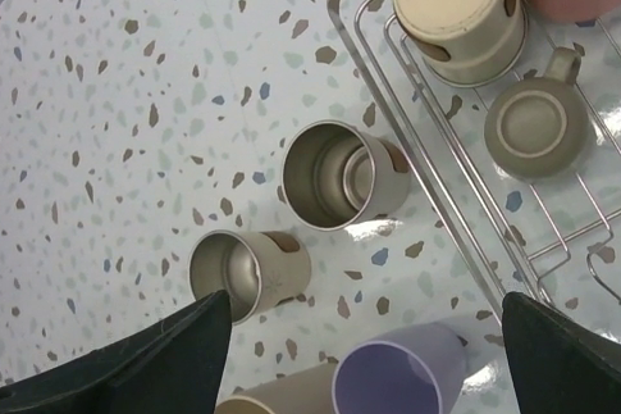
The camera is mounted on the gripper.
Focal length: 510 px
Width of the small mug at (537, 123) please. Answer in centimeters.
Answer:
About 5.9 centimeters
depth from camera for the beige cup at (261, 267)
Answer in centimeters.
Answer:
About 38.8 centimeters
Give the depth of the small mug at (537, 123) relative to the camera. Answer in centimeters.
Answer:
About 29.4 centimeters
